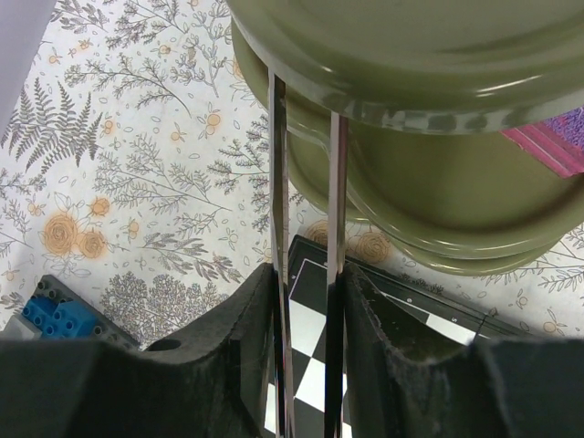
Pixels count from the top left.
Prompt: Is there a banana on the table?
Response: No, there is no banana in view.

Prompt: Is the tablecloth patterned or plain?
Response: Patterned with plants and flowers

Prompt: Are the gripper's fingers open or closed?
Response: The gripper looks nearly closed, with only a narrow gap between its fingers.

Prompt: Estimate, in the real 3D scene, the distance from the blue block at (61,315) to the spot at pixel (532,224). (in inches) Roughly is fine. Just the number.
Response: 15

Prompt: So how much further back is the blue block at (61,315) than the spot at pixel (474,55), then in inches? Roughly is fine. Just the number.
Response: 12

